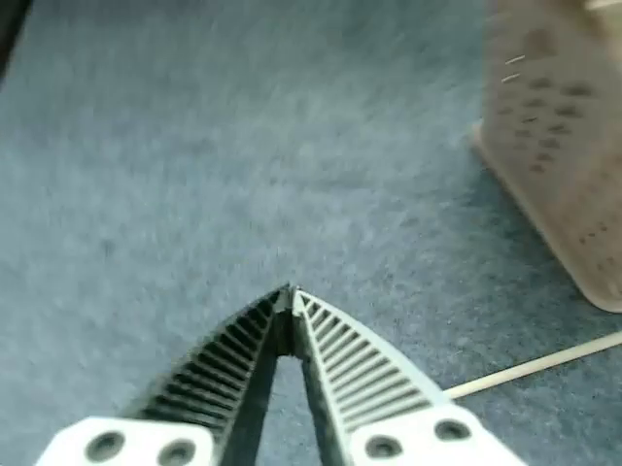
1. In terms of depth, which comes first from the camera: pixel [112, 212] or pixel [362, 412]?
pixel [362, 412]
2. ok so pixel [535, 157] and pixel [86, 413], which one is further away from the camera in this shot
pixel [86, 413]
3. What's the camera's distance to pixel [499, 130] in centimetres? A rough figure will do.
25
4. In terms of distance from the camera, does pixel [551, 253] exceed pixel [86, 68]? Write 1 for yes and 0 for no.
0
